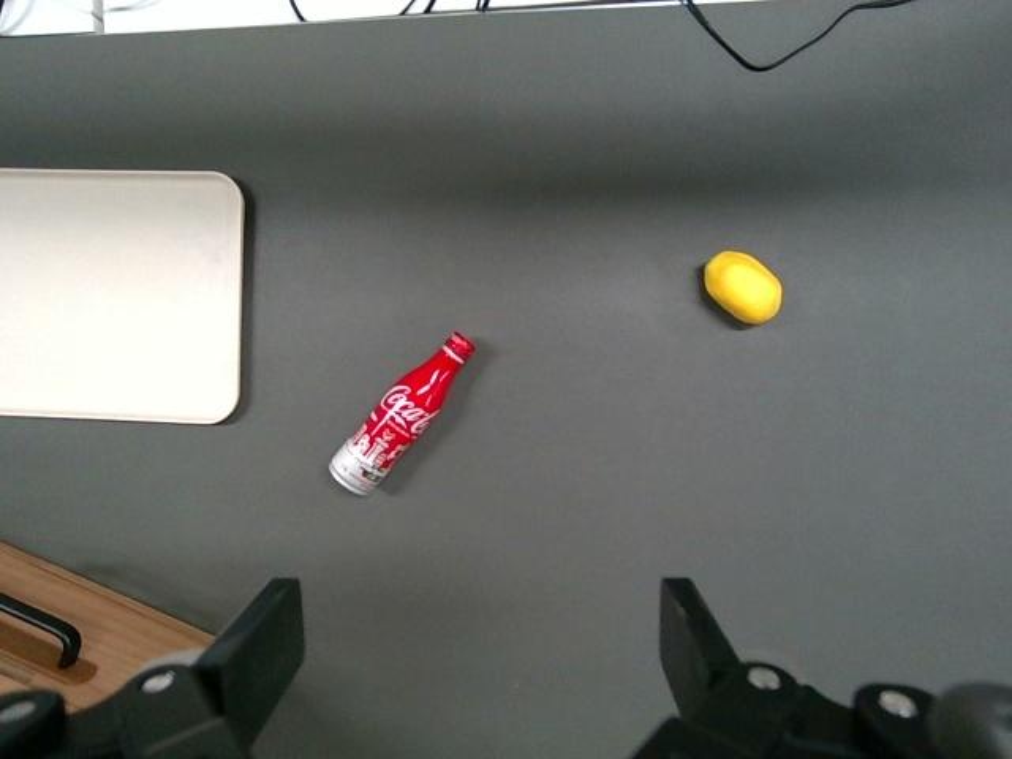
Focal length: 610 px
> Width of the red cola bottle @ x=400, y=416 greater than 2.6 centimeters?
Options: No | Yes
Yes
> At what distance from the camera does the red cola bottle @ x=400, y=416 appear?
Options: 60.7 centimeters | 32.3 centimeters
60.7 centimeters
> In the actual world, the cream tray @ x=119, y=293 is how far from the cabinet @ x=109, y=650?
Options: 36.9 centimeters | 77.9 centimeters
36.9 centimeters
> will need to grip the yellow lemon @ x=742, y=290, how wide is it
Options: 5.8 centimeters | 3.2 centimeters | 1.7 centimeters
5.8 centimeters
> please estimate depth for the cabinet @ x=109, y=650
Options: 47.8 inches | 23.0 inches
23.0 inches
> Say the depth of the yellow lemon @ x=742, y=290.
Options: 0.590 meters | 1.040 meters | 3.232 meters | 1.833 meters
0.590 meters
